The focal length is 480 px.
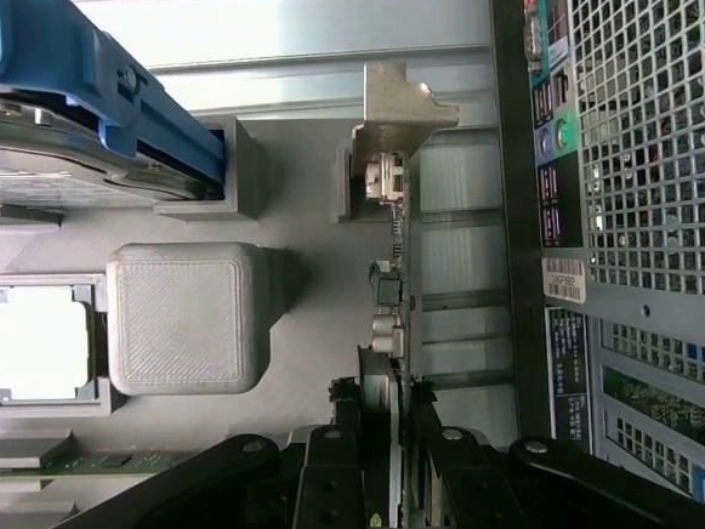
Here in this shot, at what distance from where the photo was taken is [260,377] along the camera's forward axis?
0.307ft

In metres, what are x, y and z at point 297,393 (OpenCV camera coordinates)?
(-0.026, 0.062, 0.230)

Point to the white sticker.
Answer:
[563,278]

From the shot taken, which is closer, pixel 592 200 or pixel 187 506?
pixel 187 506

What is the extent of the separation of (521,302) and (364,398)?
10.5 centimetres

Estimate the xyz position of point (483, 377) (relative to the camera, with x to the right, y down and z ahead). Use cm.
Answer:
(6.5, 5.6, 23.7)

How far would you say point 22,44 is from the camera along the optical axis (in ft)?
0.231

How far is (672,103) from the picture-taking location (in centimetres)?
12.6

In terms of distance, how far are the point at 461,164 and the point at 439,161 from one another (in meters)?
0.011

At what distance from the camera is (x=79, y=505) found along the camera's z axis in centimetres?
23.0

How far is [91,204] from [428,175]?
0.503 feet

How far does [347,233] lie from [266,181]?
0.046m

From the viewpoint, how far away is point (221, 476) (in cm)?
8.9

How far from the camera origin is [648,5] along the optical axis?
0.436ft

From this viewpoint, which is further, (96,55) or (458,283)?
(458,283)

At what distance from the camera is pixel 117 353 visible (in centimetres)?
8.8

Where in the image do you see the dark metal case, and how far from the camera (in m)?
[509, 208], 0.216 m

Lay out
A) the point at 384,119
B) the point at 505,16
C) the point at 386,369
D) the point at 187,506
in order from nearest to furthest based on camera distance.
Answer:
1. the point at 187,506
2. the point at 384,119
3. the point at 386,369
4. the point at 505,16

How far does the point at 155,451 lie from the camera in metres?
0.226
